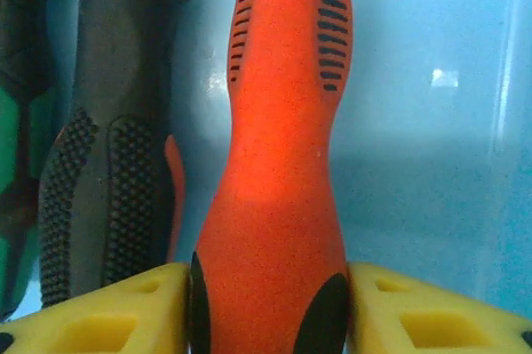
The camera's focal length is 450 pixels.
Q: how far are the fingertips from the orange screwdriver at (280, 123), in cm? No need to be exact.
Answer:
About 4 cm.
